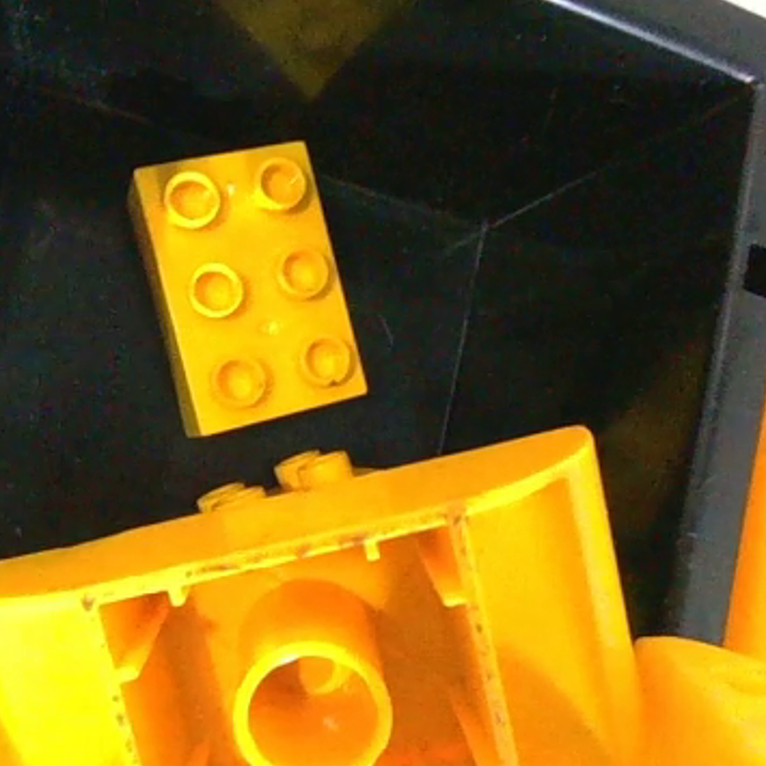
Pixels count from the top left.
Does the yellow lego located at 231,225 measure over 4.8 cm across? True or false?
false
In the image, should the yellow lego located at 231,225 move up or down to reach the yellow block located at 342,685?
down
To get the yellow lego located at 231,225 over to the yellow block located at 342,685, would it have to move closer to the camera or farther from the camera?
closer
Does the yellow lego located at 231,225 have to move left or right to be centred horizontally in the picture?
right
